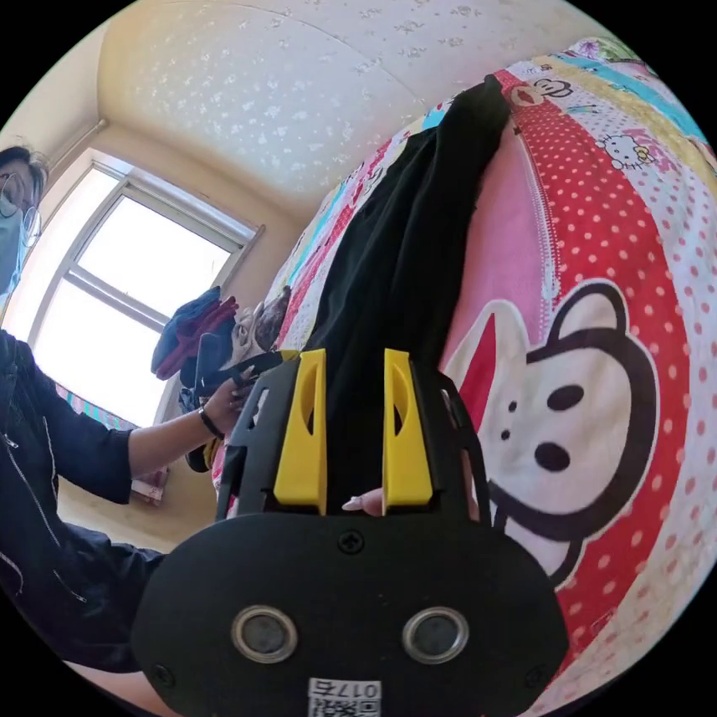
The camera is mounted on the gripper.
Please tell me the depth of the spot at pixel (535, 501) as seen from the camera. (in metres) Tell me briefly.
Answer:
The spot at pixel (535, 501) sits about 0.087 metres away.
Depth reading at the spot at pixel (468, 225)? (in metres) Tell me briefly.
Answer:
0.213 metres.
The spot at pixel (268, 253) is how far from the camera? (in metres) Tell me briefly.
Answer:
1.349 metres or so.
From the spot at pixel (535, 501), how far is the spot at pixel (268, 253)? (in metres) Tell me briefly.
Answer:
About 1.609 metres apart.
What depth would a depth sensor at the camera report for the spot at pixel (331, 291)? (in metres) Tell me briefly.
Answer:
Estimated at 0.369 metres.
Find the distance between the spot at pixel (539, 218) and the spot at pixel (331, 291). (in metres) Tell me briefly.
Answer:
I get 0.300 metres.
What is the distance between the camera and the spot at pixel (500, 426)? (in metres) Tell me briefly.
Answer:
Roughly 0.123 metres from the viewpoint.
